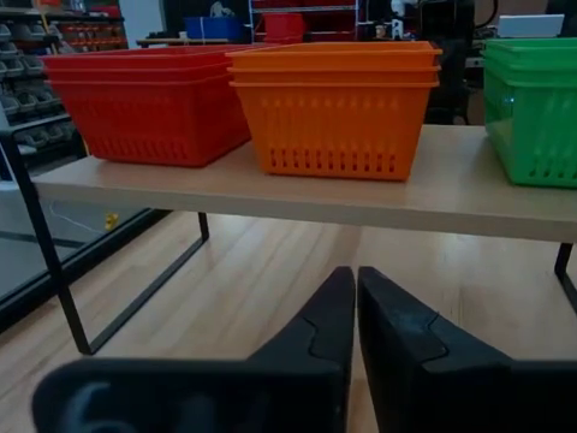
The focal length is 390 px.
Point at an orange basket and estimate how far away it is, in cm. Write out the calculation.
Pixel: (337, 130)
Edge pixels: (250, 131), (420, 131)
Span in the image = 420 − 250 = 170 px
True span ≈ 9.8 cm
Distance from the camera = focal length × true span ÷ span in the image = 390 × 9.8 ÷ 170 = 22.5 cm
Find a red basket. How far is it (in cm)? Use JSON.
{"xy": [171, 124], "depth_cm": 24.5}
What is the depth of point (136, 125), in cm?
25.2
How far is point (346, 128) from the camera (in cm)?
21.9
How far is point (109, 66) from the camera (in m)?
0.23
